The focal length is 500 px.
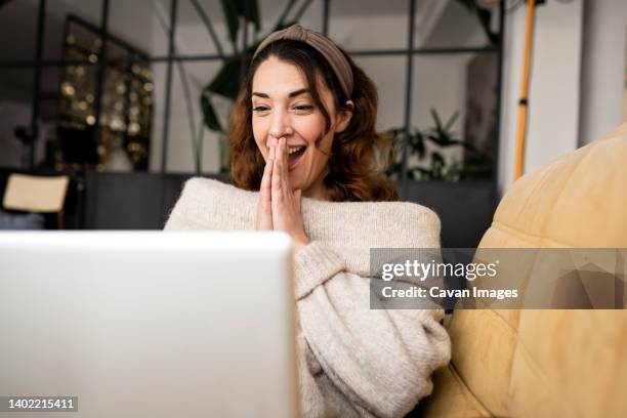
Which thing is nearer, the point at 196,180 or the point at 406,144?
the point at 196,180

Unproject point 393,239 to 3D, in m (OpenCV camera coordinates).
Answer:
(0.15, 0.06, 0.97)

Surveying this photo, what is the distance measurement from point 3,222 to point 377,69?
15.6ft

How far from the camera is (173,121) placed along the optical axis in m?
6.95

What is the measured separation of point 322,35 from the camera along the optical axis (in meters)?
1.12

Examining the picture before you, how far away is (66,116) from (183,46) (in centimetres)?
180

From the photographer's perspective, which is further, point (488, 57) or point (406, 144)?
point (488, 57)

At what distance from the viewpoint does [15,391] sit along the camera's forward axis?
1.39ft

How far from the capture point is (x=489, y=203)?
3555 millimetres

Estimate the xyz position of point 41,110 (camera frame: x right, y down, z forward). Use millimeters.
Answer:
(-4930, -1792, 9125)

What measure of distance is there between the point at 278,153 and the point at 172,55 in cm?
372

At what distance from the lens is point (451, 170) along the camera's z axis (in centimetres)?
404

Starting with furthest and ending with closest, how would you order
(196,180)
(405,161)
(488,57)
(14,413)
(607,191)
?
(488,57) → (405,161) → (196,180) → (607,191) → (14,413)

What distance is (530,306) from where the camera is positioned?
624 mm

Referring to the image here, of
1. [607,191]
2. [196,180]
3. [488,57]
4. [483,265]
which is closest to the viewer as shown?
[607,191]

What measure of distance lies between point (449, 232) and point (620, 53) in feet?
4.94

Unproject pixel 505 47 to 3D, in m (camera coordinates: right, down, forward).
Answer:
(1.39, -1.17, 3.65)

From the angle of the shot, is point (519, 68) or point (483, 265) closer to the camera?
point (483, 265)

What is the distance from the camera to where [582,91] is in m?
3.16

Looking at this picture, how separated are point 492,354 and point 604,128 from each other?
105 inches

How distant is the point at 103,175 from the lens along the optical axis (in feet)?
13.9

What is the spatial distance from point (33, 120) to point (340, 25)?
12.3 feet

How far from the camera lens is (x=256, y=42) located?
4004 mm
